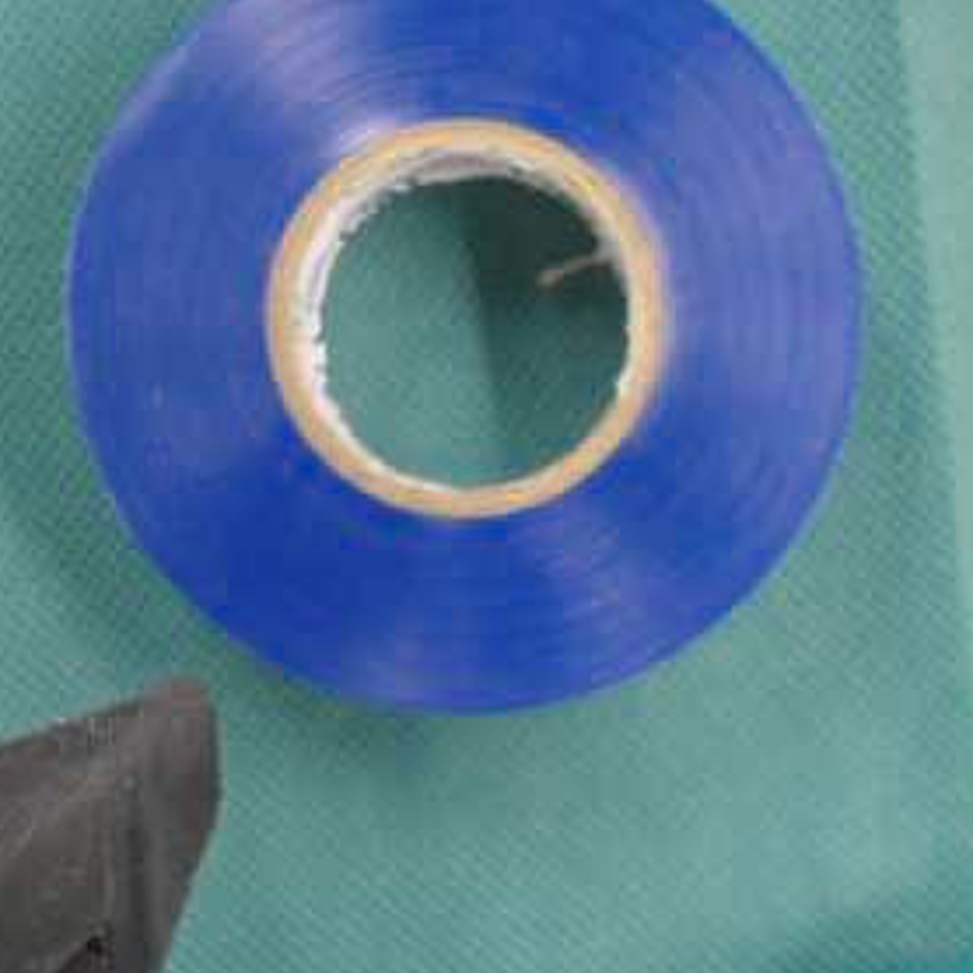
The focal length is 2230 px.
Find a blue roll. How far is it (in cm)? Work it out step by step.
Position in the image: (418, 50)
Edges: (71, 315), (859, 315)
Span in pixels = 859 - 71 = 788 px
True span ~ 7.3 cm
Depth = focal length * true span / span in pixels = 2230 * 7.3 / 788 = 20.7 cm
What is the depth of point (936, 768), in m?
0.229
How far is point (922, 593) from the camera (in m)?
0.228
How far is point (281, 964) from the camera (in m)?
0.229
